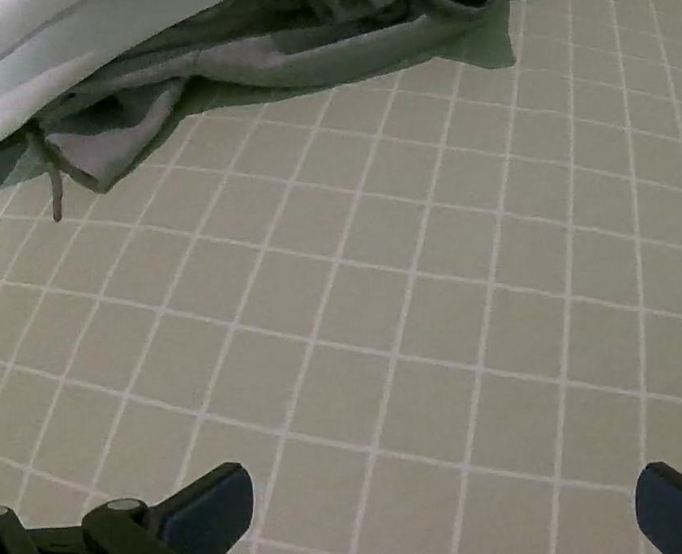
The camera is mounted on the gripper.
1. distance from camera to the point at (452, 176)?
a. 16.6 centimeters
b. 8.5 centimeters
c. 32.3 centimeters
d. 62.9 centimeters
c
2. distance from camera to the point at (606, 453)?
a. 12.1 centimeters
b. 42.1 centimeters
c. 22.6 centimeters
c
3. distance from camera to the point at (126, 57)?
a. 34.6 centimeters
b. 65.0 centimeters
a
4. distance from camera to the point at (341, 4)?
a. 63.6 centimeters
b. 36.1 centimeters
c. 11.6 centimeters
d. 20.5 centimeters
b
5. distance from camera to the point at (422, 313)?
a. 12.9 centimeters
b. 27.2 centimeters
b
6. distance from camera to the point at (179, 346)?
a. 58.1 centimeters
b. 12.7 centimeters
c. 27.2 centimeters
c
